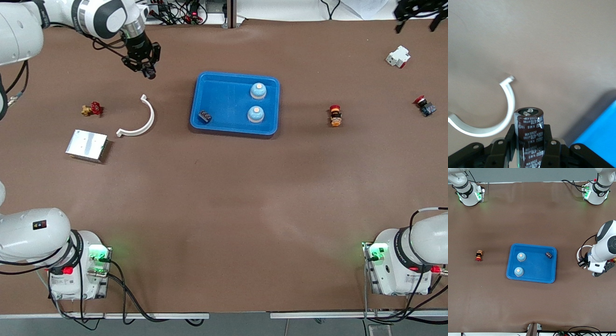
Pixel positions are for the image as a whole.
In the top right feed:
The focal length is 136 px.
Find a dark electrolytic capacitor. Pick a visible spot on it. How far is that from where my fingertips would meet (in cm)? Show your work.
Where the fingertips would meet: pixel (530, 136), depth: about 16.4 cm
Dark electrolytic capacitor: pixel (529, 131), depth: about 12.5 cm
Forward = object depth - fingertip depth = 12.5 - 16.4 = -3.9 cm
Right of the fingertips: about 0.2 cm
Down from the fingertips: about -2.0 cm
Straight-line distance = sqrt(forward^2 + right^2 + down^2) = sqrt((-3.9)^2 + 0.2^2 + (-2.0)^2) = 4.4 cm
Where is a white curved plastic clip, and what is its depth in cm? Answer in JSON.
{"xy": [497, 128], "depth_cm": 31.1}
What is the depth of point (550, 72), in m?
0.300
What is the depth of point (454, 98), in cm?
31.8
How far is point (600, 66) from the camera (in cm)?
29.5
